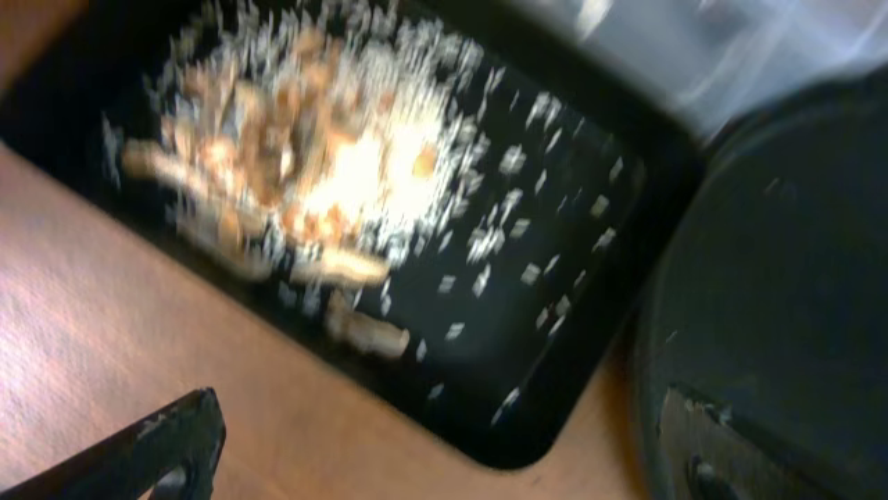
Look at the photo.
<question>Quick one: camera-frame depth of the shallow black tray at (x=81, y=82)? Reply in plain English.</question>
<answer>The shallow black tray at (x=81, y=82) has a depth from the camera of 21 cm.</answer>
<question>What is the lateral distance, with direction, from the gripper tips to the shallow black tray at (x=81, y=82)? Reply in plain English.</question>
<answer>The lateral move that lines the hand up with the shallow black tray at (x=81, y=82) is 17 cm to the left.</answer>
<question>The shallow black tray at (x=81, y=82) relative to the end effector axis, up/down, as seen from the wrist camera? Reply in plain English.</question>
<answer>In tool coordinates, the vertical delta from the gripper's pointing axis to the shallow black tray at (x=81, y=82) is 5 cm up.</answer>
